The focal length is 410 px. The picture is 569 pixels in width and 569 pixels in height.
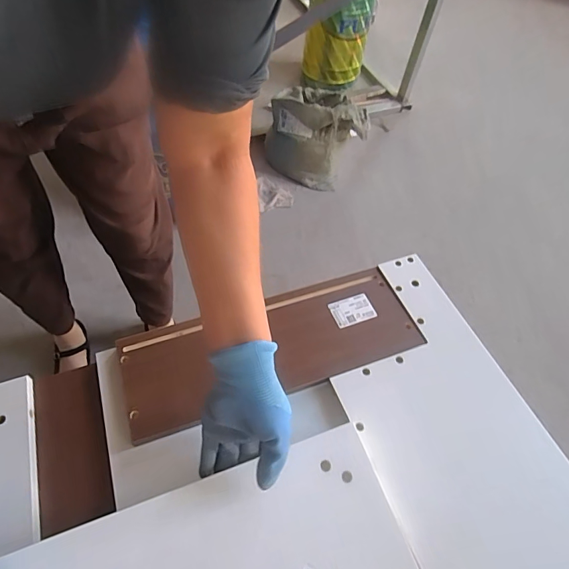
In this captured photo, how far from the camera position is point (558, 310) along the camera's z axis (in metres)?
1.370

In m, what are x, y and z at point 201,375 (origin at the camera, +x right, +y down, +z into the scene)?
(-0.109, 0.117, 0.531)

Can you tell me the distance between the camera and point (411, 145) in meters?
1.848

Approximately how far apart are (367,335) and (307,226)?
0.944 metres

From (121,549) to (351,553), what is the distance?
232mm

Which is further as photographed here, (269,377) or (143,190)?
(143,190)

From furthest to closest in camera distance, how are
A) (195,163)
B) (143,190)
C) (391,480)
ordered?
(143,190)
(391,480)
(195,163)

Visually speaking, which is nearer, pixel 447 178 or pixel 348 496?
pixel 348 496

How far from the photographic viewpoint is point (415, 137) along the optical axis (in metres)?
1.894

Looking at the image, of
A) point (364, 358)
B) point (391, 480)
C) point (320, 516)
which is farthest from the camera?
point (364, 358)

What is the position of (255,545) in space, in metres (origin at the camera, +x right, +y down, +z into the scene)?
(-0.031, 0.264, 0.425)

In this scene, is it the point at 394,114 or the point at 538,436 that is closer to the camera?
the point at 538,436

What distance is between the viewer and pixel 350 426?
48.9 centimetres

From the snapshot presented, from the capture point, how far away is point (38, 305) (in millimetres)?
858

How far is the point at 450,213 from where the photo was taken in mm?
1604

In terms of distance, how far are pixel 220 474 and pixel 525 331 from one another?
1185mm

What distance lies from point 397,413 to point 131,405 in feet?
1.095

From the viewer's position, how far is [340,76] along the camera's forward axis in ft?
6.432

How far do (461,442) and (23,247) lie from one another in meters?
0.763

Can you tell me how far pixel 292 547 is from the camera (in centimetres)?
42.5

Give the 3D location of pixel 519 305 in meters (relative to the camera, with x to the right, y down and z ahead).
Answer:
(0.739, 0.066, 1.365)

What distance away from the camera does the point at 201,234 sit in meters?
0.380

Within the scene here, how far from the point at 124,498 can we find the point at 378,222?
127.0 centimetres
